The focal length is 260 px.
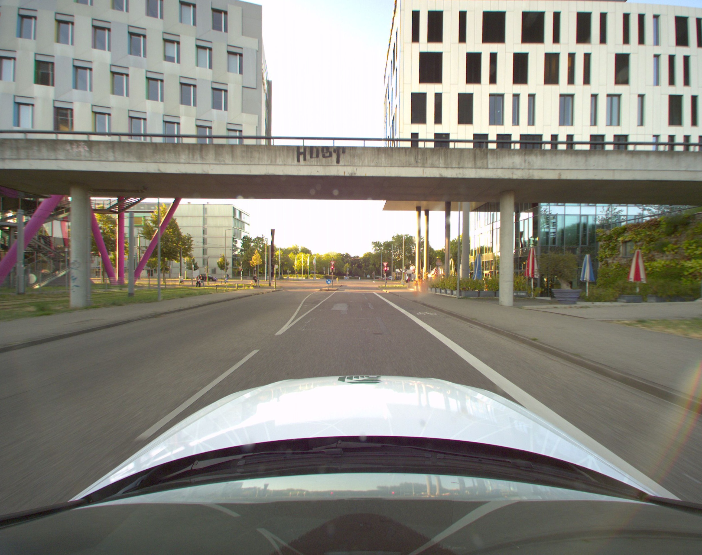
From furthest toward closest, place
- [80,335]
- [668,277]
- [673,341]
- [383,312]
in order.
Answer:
1. [668,277]
2. [383,312]
3. [80,335]
4. [673,341]

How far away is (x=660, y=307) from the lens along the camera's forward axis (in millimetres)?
10501

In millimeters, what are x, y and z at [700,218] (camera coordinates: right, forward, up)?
(21204, 16145, 3506)

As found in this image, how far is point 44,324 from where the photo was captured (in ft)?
28.1

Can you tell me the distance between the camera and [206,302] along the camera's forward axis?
56.0 feet

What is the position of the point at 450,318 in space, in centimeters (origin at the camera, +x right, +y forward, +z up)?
(343, 958, -151)

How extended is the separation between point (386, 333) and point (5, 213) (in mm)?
38260

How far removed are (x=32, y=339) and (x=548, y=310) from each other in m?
16.2

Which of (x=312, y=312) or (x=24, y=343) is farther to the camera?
(x=312, y=312)

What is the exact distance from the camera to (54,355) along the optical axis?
550 cm

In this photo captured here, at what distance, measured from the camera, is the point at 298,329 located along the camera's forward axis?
7.84m

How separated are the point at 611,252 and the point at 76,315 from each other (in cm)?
3417

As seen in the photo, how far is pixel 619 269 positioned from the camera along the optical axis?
2090 centimetres

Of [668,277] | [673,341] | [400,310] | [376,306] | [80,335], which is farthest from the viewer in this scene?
[668,277]

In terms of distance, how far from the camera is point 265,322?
9114 millimetres

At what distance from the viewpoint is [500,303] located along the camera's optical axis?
42.5ft

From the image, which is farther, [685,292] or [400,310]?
[685,292]

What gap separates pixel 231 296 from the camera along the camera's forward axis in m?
21.7

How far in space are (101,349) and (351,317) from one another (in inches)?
274

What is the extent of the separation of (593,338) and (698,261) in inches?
747

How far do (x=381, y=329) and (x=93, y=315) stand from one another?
39.0 feet

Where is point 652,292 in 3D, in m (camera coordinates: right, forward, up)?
(16.37, 14.52, -0.92)
